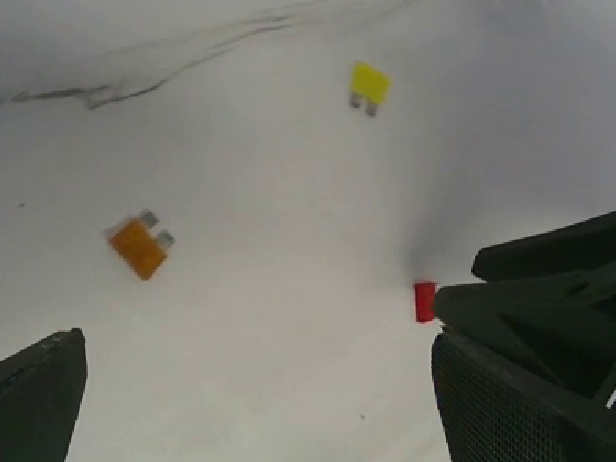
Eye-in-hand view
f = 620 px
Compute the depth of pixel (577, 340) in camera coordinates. Pixel (577, 340) sits about 22.5 cm away.
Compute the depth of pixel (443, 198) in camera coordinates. Pixel (443, 198) sits about 31.1 cm away.
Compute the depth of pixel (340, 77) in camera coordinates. Pixel (340, 77) sits about 27.1 cm away.
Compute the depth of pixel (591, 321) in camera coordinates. Pixel (591, 321) sits about 21.6 cm away.
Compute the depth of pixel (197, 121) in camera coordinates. Pixel (197, 121) sits about 22.8 cm away.
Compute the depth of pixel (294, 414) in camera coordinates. Pixel (294, 414) sits about 25.3 cm away.
